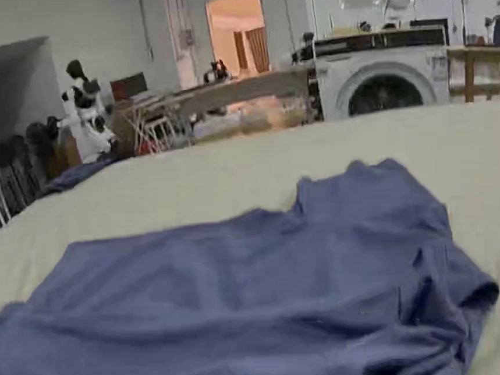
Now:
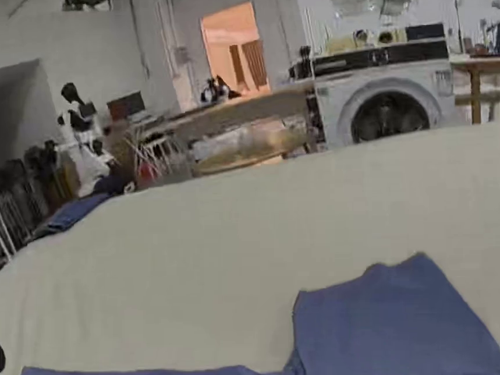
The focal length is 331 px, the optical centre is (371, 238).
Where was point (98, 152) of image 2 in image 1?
[100, 128]
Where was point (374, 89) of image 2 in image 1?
[372, 72]
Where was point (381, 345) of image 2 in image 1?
[353, 247]
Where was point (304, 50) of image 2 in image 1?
[308, 36]
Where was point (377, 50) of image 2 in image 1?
[377, 35]
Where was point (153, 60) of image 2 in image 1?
[158, 42]
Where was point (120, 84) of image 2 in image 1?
[124, 65]
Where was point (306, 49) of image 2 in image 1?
[309, 35]
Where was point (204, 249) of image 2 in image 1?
[204, 192]
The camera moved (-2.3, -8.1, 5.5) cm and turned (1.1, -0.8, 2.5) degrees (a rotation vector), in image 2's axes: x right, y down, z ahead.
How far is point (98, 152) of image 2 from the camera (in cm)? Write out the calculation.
Match in image 1: (100, 128)
Lens distortion: too large to triangulate
Estimated depth ≈ 287.2 cm
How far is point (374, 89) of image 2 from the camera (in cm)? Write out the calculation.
Match in image 1: (372, 72)
Lens distortion: too large to triangulate
Estimated depth ≈ 131.6 cm
